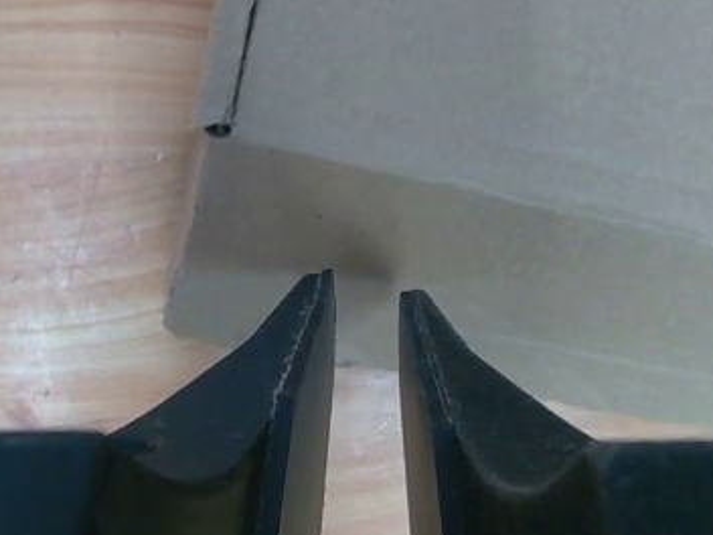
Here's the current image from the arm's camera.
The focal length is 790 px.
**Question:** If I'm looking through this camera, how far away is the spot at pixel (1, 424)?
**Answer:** 7.4 in, roughly.

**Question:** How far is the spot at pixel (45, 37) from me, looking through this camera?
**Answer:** It's about 6.9 in away.

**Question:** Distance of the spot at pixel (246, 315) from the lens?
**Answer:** About 7.4 in.

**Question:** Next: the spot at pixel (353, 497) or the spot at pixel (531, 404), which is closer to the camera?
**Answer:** The spot at pixel (531, 404) is nearer the lens.

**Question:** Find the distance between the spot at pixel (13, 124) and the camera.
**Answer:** It's roughly 7.0 in from the lens.

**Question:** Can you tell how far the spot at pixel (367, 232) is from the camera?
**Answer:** The camera is 7.4 in from the spot at pixel (367, 232).

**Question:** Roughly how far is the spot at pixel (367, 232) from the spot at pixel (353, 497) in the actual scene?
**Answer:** The distance is about 2.8 in.

